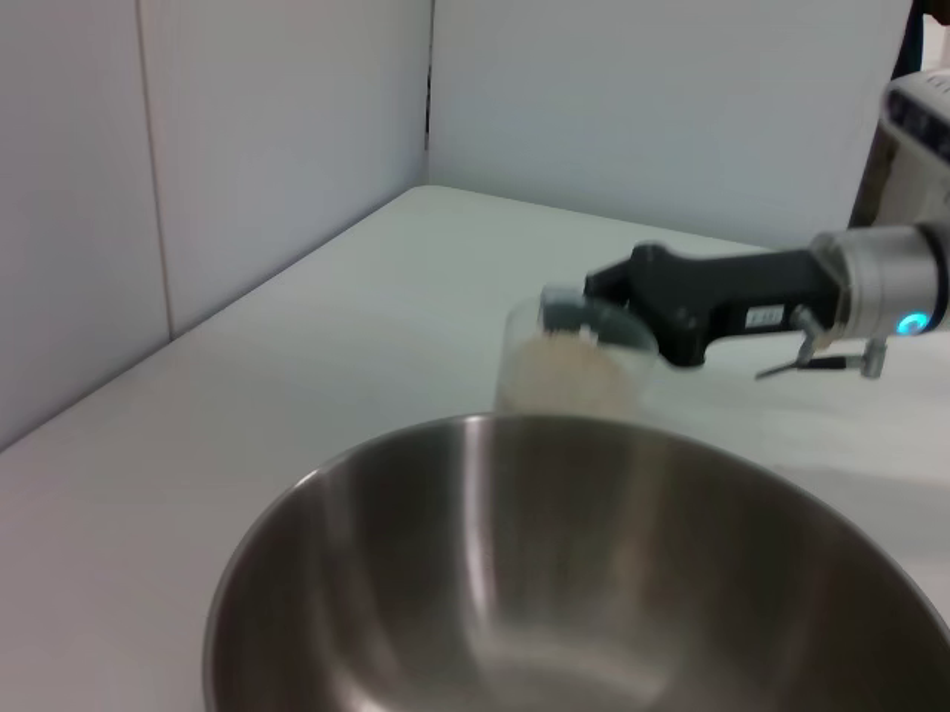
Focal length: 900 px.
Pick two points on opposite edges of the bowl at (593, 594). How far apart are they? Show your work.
True size ≈ 21.0 cm
Edges: (230, 563), (894, 563)
Size in pixels = 894 − 230 = 664 px
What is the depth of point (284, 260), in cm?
68.5
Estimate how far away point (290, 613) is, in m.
0.30
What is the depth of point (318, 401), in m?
0.53
